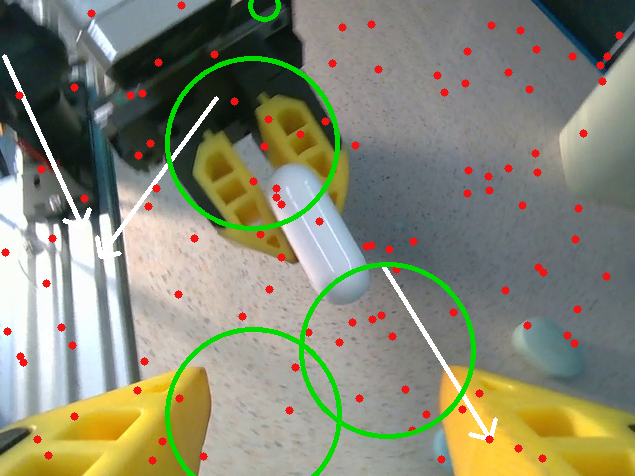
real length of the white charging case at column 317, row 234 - 0.059 meters
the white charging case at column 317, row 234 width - 0.022 meters
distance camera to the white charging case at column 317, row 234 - 0.144 meters
